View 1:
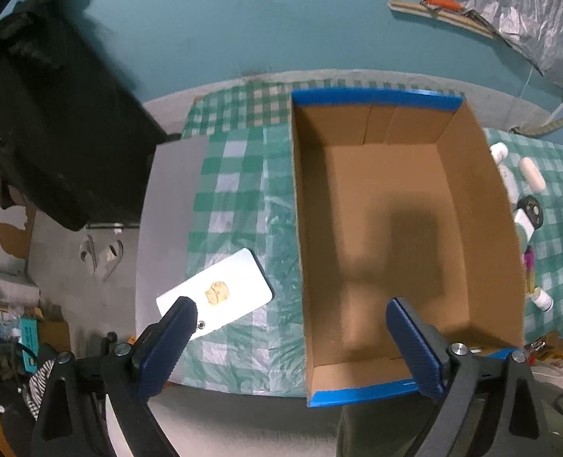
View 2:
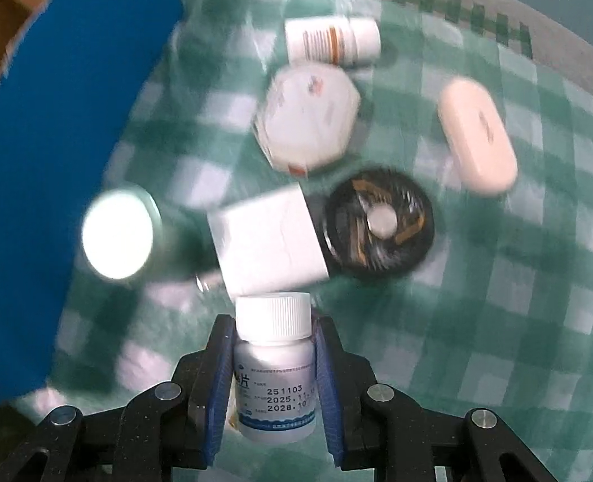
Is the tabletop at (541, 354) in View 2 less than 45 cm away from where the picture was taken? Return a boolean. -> True
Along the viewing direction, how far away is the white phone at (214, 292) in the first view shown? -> About 30 cm.
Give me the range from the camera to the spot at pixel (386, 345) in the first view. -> About 25 cm.
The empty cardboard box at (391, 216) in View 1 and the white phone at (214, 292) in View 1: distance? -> About 25 cm.
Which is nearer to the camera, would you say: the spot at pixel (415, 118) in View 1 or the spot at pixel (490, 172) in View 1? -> The spot at pixel (490, 172) in View 1.
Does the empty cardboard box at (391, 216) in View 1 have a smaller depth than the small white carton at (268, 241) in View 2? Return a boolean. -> False
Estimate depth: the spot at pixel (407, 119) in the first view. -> About 26 cm.
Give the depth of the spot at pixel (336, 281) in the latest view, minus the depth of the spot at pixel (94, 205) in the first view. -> -54 cm.
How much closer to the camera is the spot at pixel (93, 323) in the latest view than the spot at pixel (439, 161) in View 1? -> 9 cm.
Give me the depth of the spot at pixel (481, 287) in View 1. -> About 21 cm.
